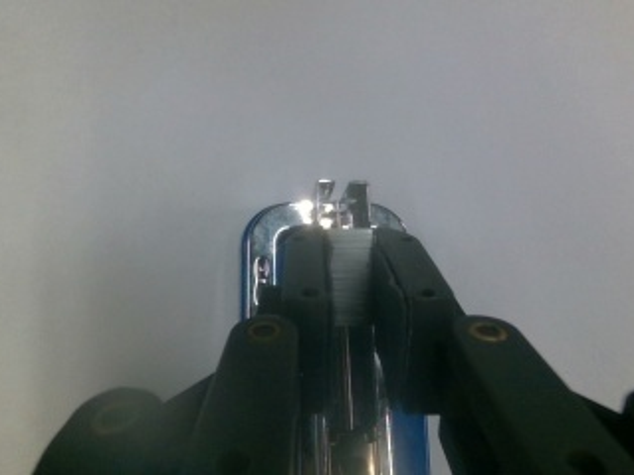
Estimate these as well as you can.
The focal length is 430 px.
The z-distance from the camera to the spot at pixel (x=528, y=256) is 15.9 cm.
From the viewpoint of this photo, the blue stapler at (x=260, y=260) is 12.7 cm away.
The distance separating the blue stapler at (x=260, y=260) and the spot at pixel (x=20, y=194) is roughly 9.3 cm.
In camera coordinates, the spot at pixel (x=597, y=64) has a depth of 19.2 cm.
